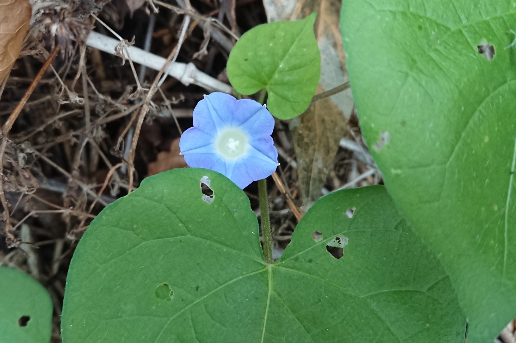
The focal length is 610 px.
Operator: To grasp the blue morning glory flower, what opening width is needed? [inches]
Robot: 1.2 inches
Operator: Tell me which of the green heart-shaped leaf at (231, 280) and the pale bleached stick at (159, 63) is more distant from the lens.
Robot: The pale bleached stick
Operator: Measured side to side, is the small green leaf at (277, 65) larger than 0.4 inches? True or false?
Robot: True
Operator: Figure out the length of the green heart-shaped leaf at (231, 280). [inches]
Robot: 3.8 inches
